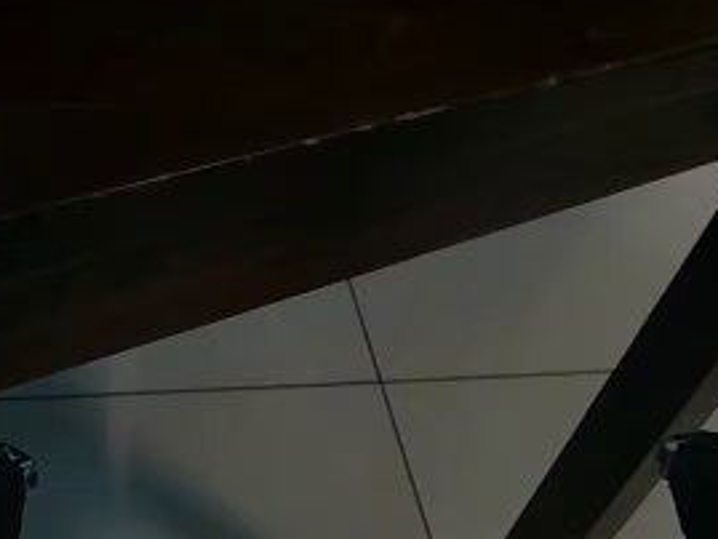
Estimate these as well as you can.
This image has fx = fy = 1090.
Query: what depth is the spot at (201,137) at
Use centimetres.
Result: approximately 24.0 centimetres
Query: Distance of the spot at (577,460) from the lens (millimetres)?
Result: approximately 643 millimetres
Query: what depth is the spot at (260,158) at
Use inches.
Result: approximately 9.5 inches
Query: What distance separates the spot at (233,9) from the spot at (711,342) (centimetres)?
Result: approximately 35.9 centimetres
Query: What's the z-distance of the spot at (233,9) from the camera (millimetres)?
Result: approximately 275 millimetres
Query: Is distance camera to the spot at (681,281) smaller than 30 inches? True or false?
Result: true
